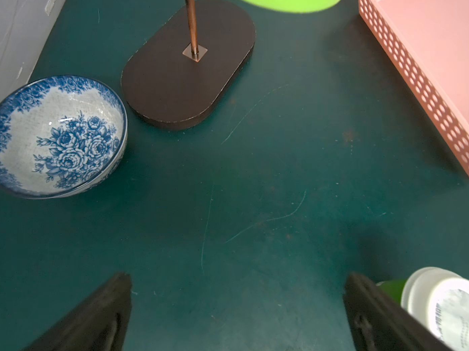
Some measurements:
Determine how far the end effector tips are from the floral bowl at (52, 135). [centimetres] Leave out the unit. 25.4
